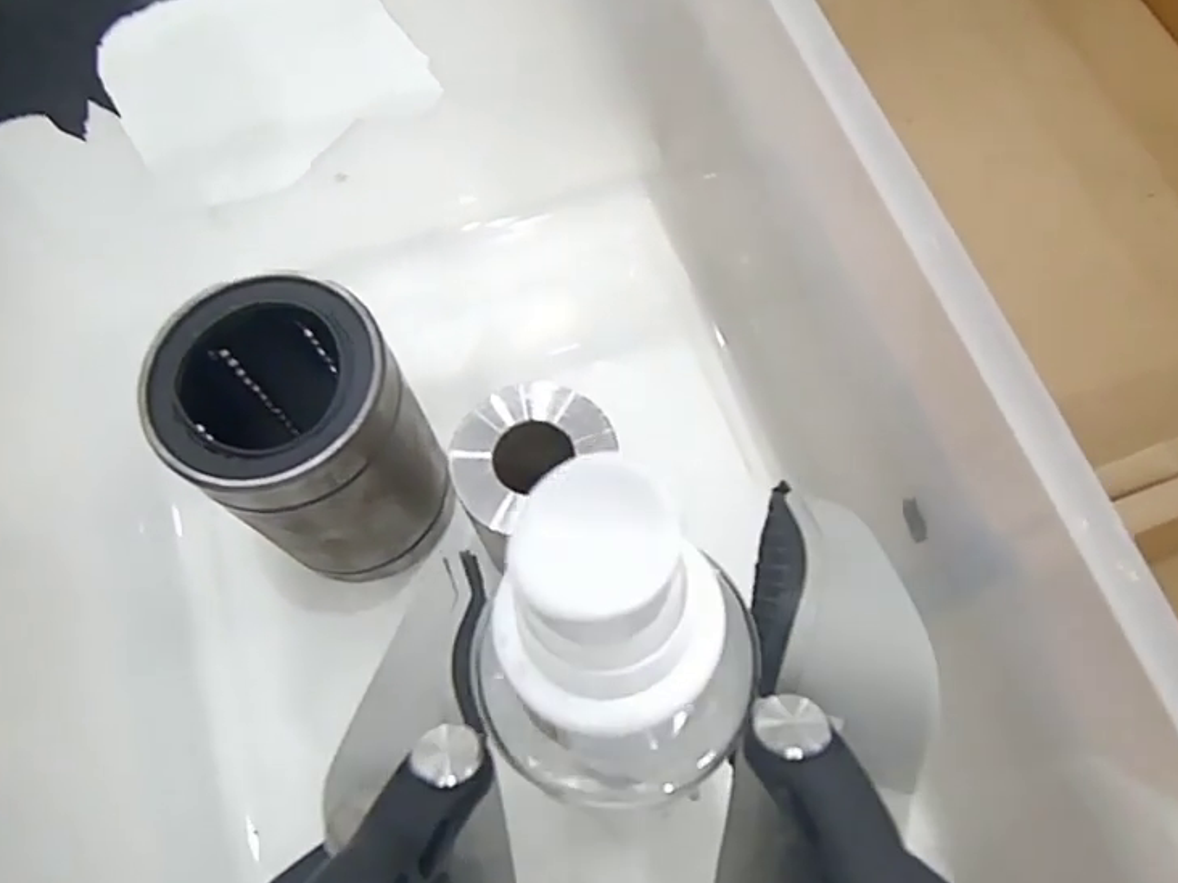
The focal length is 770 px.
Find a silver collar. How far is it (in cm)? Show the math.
Pixel: (530, 447)
Edge pixels: (464, 509), (579, 392)
Size in pixels = sqrt((579 - 464)^2 + (509 - 392)^2) = 164 px
True size ≈ 3.7 cm
Depth = focal length * true size / size in pixels = 770 * 3.7 / 164 = 17.4 cm
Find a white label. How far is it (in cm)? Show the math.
Pixel: (266, 82)
Edge pixels: (134, 144), (382, 4)
Size in pixels = sqrt((382 - 134)^2 + (144 - 4)^2) = 285 px
True size ≈ 7.0 cm
Depth = focal length * true size / size in pixels = 770 * 7.0 / 285 = 18.9 cm
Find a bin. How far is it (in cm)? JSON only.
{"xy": [930, 271], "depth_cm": 13.2}
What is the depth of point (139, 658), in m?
0.20
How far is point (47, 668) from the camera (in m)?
0.17
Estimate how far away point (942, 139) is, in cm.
25.6
